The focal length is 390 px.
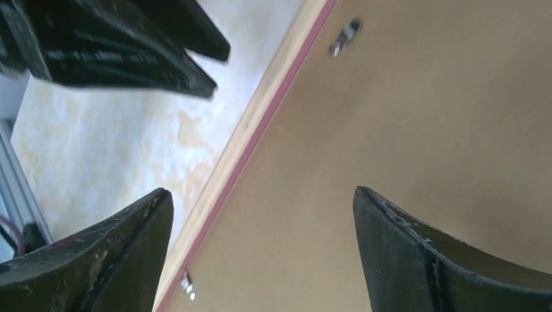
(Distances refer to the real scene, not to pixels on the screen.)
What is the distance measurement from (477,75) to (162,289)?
269mm

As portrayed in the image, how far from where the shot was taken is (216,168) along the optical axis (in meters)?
0.280

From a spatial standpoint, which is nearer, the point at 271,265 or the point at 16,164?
the point at 271,265

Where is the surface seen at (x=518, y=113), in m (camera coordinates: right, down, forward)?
(0.106, -0.019, 0.168)

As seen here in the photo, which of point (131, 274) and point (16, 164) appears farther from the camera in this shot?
point (16, 164)

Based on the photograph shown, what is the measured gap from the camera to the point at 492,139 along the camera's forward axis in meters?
0.174

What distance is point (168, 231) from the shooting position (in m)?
0.144

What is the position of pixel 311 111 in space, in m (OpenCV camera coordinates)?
(0.022, -0.027, 0.235)

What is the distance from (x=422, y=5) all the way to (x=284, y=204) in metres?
0.137

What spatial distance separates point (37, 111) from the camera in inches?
19.60

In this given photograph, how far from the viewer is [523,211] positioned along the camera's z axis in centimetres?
16.6

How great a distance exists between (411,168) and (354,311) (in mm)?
84

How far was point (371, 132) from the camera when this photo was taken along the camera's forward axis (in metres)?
0.211

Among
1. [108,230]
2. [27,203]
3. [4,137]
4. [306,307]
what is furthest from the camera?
[4,137]

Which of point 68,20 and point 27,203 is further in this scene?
point 27,203

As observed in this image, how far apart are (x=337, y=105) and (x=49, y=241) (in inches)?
15.92

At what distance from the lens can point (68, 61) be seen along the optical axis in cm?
18.4

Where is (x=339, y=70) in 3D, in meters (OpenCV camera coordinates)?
(0.037, -0.050, 0.224)

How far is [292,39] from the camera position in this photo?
22.4 centimetres

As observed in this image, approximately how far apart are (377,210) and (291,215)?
125 millimetres

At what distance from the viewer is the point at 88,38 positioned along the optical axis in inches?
7.00

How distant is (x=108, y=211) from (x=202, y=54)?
0.783 feet

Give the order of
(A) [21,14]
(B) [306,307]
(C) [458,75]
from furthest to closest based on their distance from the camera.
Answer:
(B) [306,307] > (C) [458,75] > (A) [21,14]
